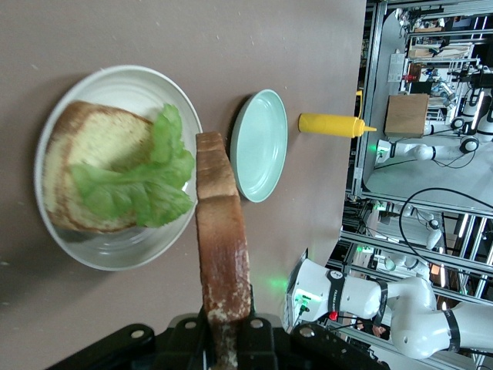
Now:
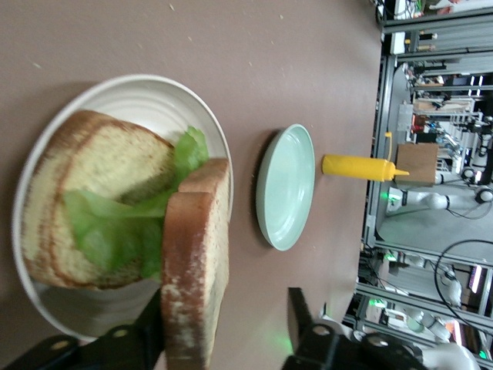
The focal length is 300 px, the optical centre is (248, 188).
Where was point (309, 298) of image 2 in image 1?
[290, 244]
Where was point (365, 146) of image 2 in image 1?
[348, 101]
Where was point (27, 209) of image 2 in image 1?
[44, 177]
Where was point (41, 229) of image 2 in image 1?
[56, 190]
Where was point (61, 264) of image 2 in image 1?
[72, 214]
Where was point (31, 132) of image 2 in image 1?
[37, 119]
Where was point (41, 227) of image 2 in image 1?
[56, 189]
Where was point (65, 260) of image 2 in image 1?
[75, 211]
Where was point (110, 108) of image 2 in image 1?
[95, 94]
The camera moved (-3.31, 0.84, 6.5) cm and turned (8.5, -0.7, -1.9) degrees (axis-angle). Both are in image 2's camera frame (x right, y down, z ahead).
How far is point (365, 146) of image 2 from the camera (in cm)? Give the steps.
Same point in image 1: (348, 101)
Lens distortion: small
With the camera's turn undone = (348, 101) rotated by (-8.5, 0.7, 1.9) degrees = (351, 151)
Parallax in x = 351 - 365 = -14 px
Pixels from centre = 351 - 248 = 103 px
Depth = (focal length · move right - pixels from centre · move ahead) / parallax = (300 · (-3.31) - 103 · 6.5) / (-14) = (-993 - 669.5) / (-14) = -1662.5 / (-14) = 118.8 cm
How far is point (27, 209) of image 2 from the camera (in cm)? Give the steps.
Same point in image 1: (44, 177)
Lens distortion: small
With the camera's turn undone = (44, 177) rotated by (-8.5, 0.7, 1.9) degrees = (48, 215)
Parallax in x = 48 - 27 = 21 px
Pixels from centre = 48 - 248 = -200 px
Depth = (focal length · move right - pixels from centre · move ahead) / parallax = (300 · (-3.31) - (-200) · 6.5) / 21 = (-993 - (-1300)) / 21 = 307 / 21 = 14.6 cm
